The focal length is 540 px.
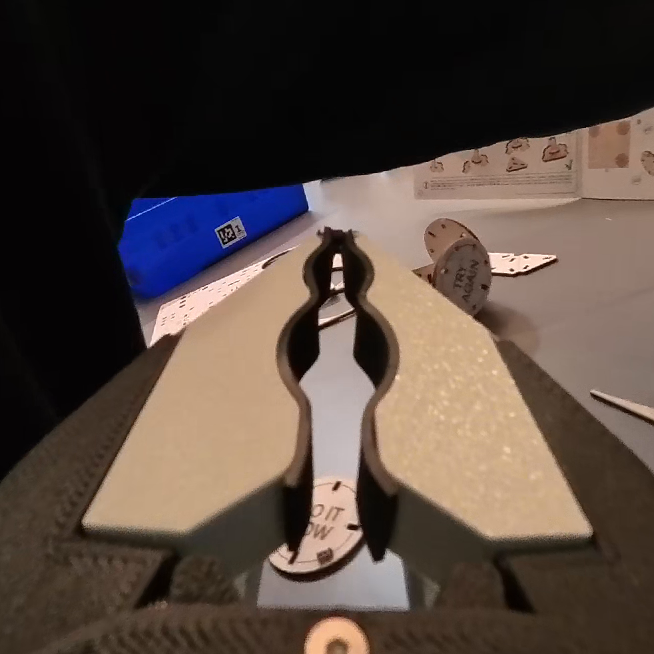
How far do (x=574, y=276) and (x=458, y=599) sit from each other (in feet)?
1.134

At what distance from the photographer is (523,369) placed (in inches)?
3.46

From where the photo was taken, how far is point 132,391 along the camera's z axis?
0.281 feet

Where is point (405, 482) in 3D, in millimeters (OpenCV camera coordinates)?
(11, 20, 72)

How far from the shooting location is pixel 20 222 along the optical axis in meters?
0.122

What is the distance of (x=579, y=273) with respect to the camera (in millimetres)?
364

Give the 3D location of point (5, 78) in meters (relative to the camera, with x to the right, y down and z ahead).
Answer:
(-0.070, -0.055, 0.116)

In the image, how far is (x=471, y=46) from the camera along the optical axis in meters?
0.156

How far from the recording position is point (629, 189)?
0.427 meters

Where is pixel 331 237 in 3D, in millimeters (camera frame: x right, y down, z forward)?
(2, -22, 128)

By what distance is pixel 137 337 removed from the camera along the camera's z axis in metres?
0.161

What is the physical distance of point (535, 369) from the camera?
0.088 meters

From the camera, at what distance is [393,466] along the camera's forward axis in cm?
7.4
